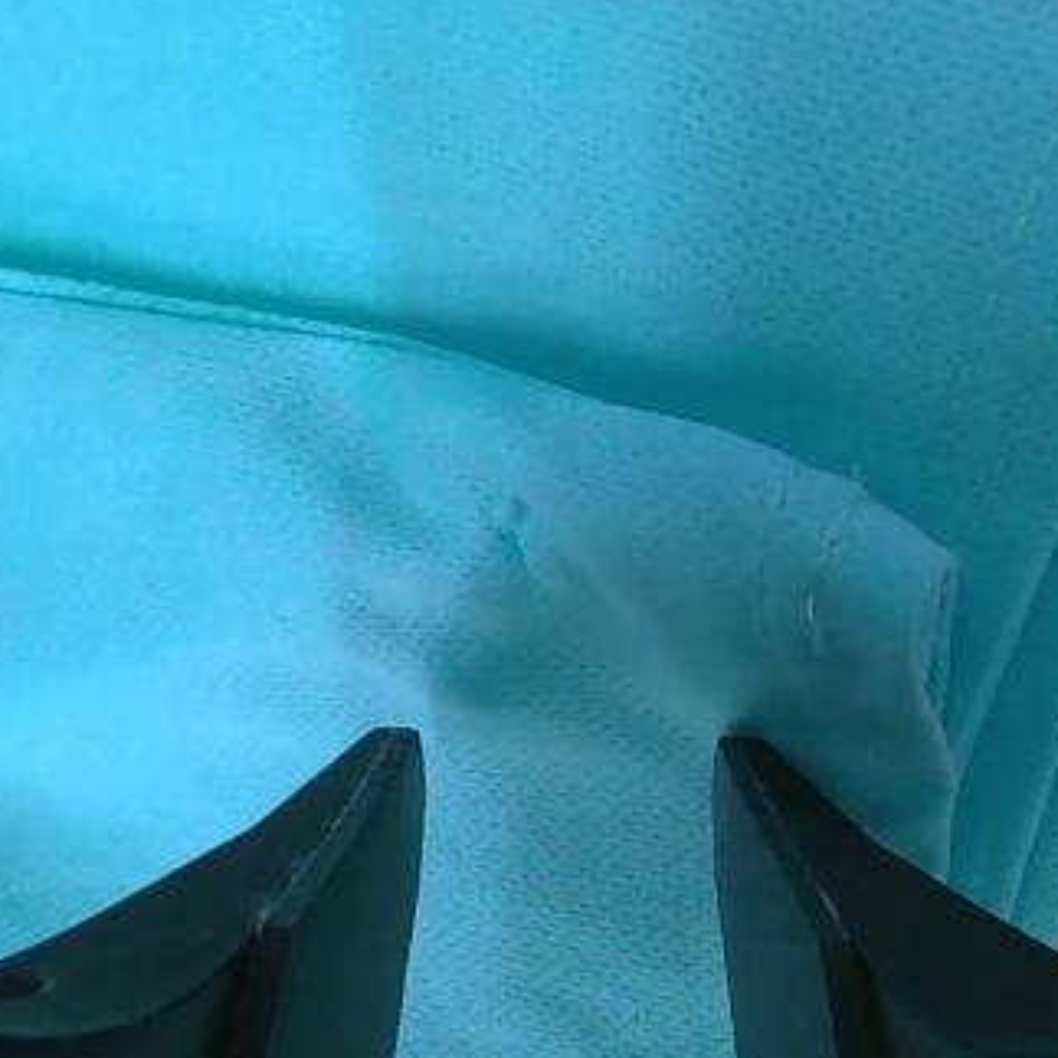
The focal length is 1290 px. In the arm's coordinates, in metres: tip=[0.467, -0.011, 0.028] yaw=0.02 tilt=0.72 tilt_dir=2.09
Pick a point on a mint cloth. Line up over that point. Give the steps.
Mint cloth: at (175, 306)
Going straight down, the gripper lands at: (565, 758)
Gap right in the image ≈ -0.055 m
Gap up in the image ≈ 0.050 m
Image right, in the arm's axes = (cos(yaw), sin(yaw)) = (cos(0.02), sin(0.02)) = (1.000, 0.020)
Image up, in the arm's axes = (-sin(yaw), cos(yaw)) = (-0.020, 1.000)
Move = gap right · image right + gap up · image up = -0.055 · (1.000, 0.020) + 0.050 · (-0.020, 1.000) = (-0.056, 0.049) m
Target = tip + move = (0.467, -0.011) + (-0.056, 0.049) = (0.411, 0.038) m
Length of the move = √((-0.056)² + 0.049²) = 0.074 m
Already lined up (within 0.02 m)? 0.074 ≥ 0.02, so no
